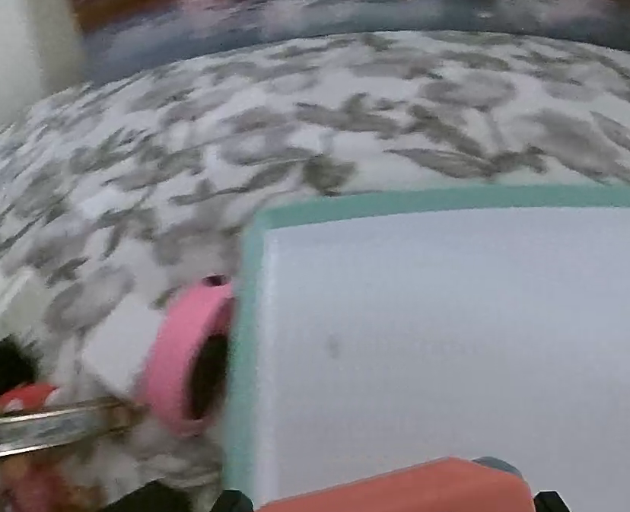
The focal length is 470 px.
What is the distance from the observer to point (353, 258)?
232 millimetres

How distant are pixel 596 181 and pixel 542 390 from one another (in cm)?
14.9

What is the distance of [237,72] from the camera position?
15.67 inches

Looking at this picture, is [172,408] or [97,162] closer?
[172,408]

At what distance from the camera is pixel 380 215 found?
0.226 m

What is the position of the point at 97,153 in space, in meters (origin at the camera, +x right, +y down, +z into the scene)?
(-0.186, -0.097, 0.367)

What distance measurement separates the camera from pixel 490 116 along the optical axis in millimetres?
297

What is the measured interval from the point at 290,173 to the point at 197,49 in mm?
251

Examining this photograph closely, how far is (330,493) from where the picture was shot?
0.306 ft

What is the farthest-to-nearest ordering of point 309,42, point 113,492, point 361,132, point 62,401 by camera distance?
1. point 309,42
2. point 361,132
3. point 62,401
4. point 113,492

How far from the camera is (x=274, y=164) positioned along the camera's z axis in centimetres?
29.5

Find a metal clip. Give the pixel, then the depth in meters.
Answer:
(46, 423), 0.165 meters

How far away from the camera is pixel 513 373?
0.179 metres

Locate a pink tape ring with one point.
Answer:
(179,360)

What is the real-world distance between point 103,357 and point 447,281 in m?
0.164

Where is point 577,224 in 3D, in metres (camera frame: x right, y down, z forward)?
(0.134, -0.023, 0.217)

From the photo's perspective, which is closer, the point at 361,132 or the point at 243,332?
the point at 243,332

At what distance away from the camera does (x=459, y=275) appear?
21.5 centimetres

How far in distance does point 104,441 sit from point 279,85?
286 mm
